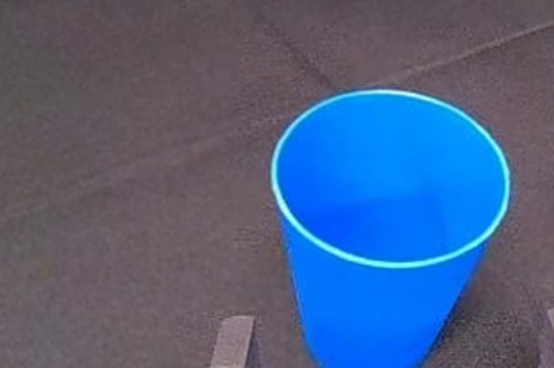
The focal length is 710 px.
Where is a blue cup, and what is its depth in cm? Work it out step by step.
Pixel: (390, 181)
Edge pixels: (304, 336), (435, 100)
Size in pixels = sqrt((435 - 304)^2 + (336 - 100)^2) = 270 px
True size: about 8.5 cm
Depth = focal length * true size / size in pixels = 710 * 8.5 / 270 = 22.4 cm
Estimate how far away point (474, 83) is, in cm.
34.5
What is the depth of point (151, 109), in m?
0.32
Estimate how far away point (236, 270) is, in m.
0.26
